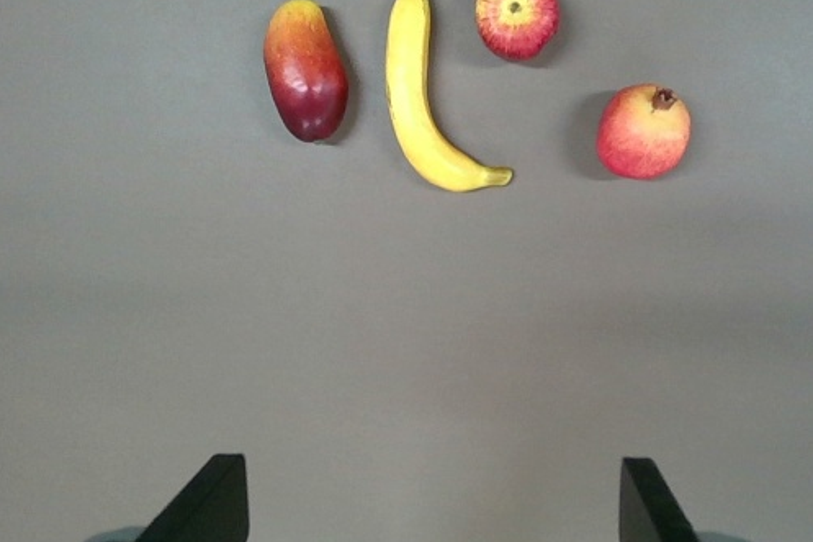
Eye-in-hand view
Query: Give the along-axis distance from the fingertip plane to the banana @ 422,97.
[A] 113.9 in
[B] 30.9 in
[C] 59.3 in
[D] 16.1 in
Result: [D]
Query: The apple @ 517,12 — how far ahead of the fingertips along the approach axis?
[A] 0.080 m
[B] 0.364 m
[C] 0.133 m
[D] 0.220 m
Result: [B]
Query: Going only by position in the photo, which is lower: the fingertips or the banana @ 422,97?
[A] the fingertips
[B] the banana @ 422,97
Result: [A]
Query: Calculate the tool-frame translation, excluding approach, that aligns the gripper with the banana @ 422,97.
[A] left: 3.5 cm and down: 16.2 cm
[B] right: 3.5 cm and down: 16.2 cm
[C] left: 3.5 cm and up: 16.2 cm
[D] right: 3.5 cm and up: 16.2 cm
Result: [C]
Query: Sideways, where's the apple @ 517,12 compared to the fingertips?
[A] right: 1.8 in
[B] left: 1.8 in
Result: [A]
